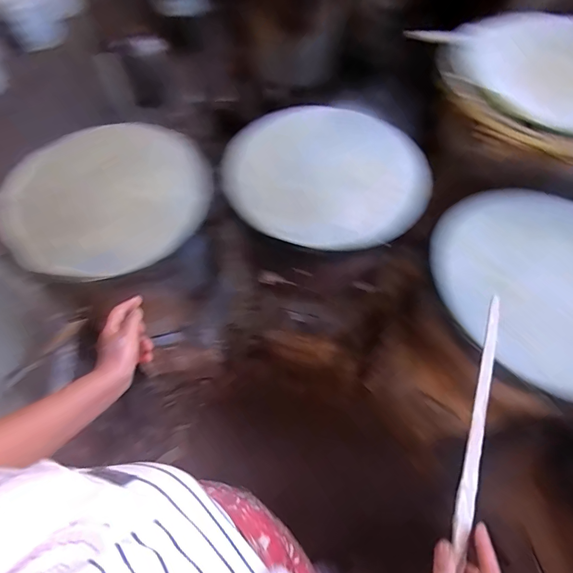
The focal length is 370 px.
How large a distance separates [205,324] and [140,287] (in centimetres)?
34.1

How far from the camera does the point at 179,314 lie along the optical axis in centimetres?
86.9

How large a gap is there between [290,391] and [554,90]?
1099 millimetres

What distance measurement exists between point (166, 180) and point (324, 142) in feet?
1.059

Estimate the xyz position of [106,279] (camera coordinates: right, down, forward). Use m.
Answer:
(-0.305, -0.013, 0.622)

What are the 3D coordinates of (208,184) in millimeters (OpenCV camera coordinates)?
(-151, -198, 712)

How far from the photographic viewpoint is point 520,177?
0.877 metres

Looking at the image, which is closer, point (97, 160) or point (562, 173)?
point (97, 160)

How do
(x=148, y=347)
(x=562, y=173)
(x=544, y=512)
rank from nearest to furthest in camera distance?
(x=148, y=347) < (x=544, y=512) < (x=562, y=173)

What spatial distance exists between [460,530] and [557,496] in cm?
37.8

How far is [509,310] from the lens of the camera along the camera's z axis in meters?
0.587

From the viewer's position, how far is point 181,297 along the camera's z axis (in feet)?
2.739

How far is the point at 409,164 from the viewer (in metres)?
0.710

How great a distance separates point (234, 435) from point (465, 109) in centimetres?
117.8

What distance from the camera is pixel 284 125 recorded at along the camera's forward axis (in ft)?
2.505

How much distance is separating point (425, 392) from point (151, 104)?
6.875 ft

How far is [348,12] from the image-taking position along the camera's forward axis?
140.1 cm

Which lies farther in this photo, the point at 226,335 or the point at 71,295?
the point at 226,335

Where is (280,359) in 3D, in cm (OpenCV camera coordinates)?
(-2.0, 26.2, 131.6)

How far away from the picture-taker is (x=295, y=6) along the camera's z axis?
1272 mm

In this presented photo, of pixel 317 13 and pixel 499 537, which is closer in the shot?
pixel 499 537

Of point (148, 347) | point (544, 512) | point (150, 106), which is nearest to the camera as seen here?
point (148, 347)

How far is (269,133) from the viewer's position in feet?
2.493
